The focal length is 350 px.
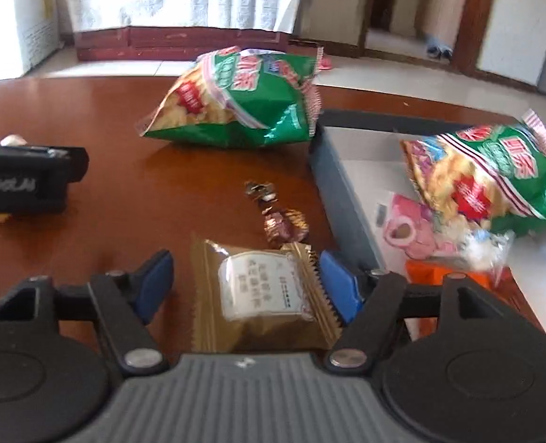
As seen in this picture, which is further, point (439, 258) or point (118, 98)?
point (118, 98)

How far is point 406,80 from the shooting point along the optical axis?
187.3 centimetres

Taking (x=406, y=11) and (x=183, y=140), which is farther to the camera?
(x=406, y=11)

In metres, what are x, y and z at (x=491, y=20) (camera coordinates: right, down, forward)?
(1.703, -1.428, 1.934)

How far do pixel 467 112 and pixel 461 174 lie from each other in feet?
0.946

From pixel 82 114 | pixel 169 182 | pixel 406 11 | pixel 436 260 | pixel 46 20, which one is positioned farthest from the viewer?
pixel 406 11

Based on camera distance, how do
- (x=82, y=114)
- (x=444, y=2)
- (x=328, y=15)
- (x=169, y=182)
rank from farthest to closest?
(x=444, y=2) → (x=328, y=15) → (x=82, y=114) → (x=169, y=182)

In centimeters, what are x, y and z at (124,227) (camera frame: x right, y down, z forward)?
(-8.9, 0.5, 19.7)

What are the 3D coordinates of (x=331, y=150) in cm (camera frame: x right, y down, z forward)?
(3.5, -4.1, 20.2)

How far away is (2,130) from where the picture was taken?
253mm

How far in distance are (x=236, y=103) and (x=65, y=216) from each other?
0.455 ft

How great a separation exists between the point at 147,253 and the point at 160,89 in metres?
0.229

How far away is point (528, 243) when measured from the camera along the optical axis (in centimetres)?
21.7

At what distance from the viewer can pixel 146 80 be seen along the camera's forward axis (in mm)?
356

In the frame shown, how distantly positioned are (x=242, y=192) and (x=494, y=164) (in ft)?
0.536

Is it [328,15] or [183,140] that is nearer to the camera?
[183,140]

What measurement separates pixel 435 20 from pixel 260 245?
3.478 meters

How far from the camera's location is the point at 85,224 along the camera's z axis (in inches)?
7.58

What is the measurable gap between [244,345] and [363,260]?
0.069 m

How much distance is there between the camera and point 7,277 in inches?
6.01

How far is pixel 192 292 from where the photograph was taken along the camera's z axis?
0.172 m

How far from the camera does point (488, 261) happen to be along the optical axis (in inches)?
6.79

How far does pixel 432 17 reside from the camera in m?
2.708
